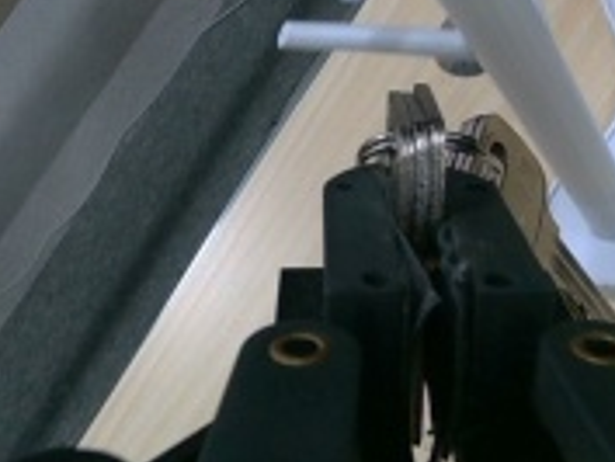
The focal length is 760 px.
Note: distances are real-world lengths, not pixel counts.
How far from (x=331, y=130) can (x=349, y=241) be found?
0.322m

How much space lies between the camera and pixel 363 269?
0.085 metres

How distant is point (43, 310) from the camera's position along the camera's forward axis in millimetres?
1554

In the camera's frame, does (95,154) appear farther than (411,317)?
Yes

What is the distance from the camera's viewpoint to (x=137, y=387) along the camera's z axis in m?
0.411

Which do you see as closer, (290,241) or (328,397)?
(328,397)

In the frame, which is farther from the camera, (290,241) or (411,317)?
(290,241)

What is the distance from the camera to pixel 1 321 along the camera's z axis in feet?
5.294

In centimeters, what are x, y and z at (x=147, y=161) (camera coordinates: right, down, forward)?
(-32.6, -14.5, 156.4)

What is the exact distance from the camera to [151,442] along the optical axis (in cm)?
39.0

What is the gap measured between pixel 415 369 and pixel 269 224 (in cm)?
32.2

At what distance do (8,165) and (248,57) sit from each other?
2.320 feet

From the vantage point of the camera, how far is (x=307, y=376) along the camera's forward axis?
0.229ft

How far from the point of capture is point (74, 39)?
192.8 centimetres

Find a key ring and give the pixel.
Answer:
[425, 154]

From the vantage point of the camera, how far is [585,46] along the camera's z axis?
1.117ft

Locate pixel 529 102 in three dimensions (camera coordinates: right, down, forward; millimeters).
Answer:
(65, -38, 216)
